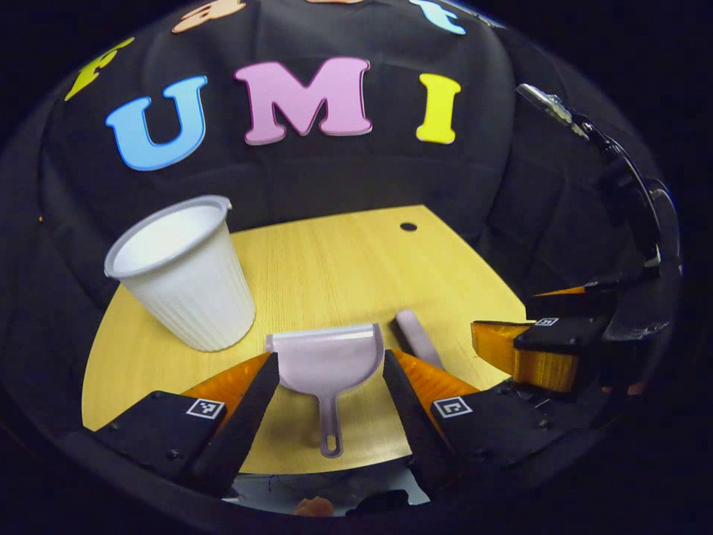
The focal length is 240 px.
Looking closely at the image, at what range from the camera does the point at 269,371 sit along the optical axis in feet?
0.40

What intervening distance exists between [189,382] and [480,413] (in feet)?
1.09

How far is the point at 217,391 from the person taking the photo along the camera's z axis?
8.1 cm

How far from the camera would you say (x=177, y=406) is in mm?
56

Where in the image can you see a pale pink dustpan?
[327,361]

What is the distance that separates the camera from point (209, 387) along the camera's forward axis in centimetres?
8.3

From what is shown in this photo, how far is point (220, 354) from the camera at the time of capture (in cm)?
26.7

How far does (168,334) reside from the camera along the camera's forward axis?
27.9 centimetres

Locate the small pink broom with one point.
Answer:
(417, 338)

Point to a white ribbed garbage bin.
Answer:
[186,275]

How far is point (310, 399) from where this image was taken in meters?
0.23

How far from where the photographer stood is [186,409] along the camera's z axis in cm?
5.6

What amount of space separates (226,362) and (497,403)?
12.14 inches

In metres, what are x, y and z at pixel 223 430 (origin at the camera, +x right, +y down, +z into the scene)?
(-0.043, 0.065, 0.054)

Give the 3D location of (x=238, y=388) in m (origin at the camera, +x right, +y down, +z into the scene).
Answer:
(-0.054, 0.065, 0.088)

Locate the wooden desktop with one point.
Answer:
[334,259]

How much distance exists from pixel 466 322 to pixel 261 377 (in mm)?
307

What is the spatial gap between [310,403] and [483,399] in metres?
0.22
